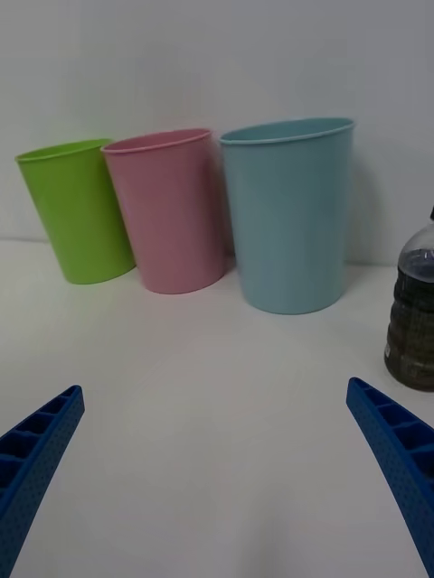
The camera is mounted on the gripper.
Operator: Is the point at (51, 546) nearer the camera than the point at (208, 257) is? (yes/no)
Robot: Yes.
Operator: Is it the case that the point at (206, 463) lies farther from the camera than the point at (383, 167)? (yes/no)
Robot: No.
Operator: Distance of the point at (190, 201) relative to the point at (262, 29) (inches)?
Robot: 9.6
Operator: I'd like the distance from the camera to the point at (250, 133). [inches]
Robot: 19.3
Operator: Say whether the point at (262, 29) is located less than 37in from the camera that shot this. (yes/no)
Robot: Yes.
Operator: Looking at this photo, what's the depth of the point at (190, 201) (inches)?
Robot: 19.6
